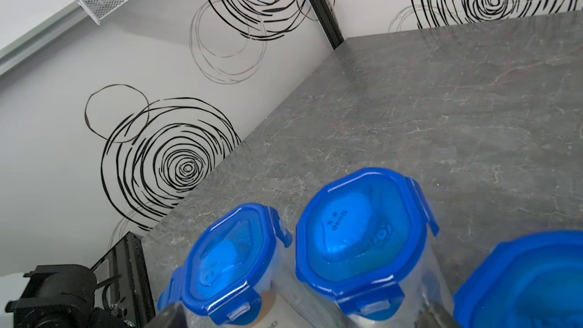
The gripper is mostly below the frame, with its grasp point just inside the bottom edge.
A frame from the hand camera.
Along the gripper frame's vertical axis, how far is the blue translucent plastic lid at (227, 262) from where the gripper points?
0.08 m down

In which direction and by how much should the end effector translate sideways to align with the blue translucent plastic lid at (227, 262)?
0.06 m to the left

